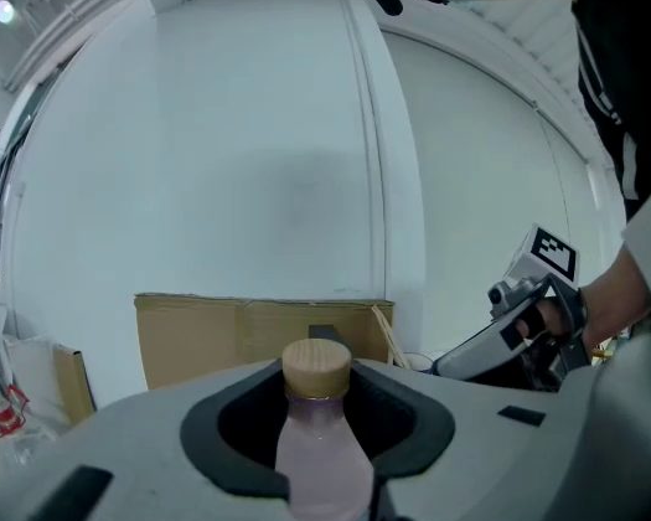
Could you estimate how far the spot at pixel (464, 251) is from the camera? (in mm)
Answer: Looks like 705mm.
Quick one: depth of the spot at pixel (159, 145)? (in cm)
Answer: The camera is 37.9cm from the spot at pixel (159, 145).
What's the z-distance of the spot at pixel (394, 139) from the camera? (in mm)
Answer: About 431mm.
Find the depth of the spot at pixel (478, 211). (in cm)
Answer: It's 72.8cm away.
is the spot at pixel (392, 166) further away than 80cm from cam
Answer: No.
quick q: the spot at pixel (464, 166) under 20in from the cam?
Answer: No.
